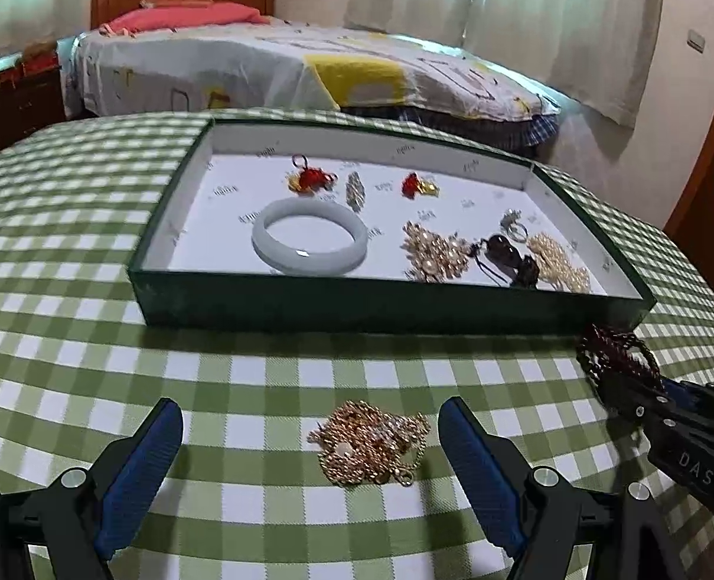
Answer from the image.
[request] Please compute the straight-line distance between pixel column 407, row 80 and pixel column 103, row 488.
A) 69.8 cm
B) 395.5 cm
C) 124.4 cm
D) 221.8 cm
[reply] A
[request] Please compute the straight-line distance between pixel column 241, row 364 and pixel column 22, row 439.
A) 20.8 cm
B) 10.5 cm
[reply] B
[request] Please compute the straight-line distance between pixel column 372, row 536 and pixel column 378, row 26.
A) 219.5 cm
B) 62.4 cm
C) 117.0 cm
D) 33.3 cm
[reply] A
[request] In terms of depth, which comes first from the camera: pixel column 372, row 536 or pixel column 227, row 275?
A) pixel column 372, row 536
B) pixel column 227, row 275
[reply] A
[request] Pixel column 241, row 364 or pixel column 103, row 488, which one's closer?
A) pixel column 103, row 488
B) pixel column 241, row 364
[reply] A
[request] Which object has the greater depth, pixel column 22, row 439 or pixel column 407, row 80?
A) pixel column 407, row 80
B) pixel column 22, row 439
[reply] A
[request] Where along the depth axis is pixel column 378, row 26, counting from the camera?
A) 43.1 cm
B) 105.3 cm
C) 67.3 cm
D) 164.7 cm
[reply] D
